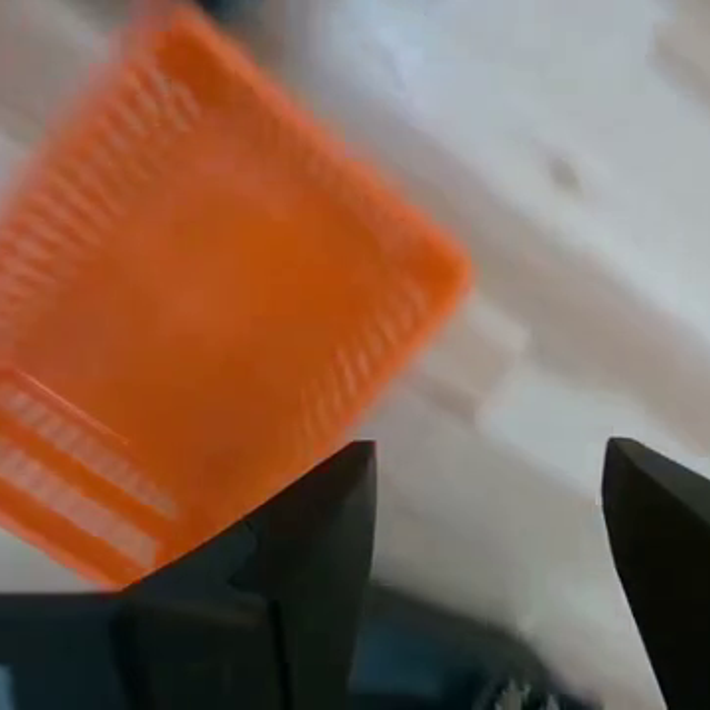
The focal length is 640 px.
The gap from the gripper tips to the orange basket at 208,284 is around 16 cm.
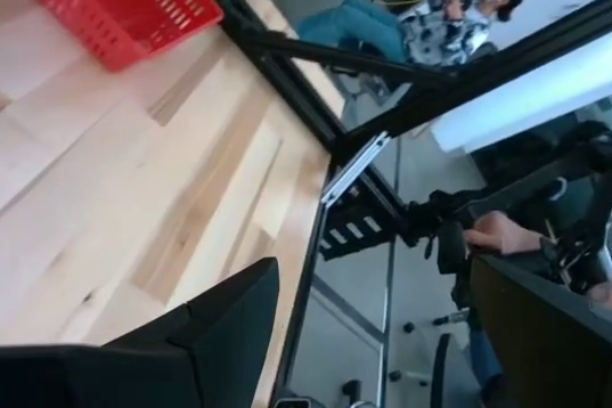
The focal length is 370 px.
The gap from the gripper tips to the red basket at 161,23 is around 43 cm.
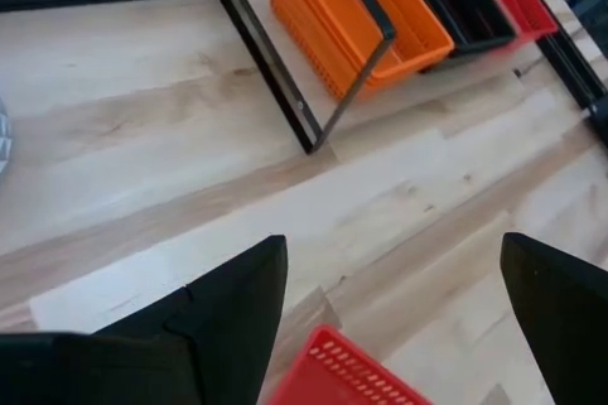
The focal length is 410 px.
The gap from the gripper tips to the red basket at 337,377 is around 26 cm.
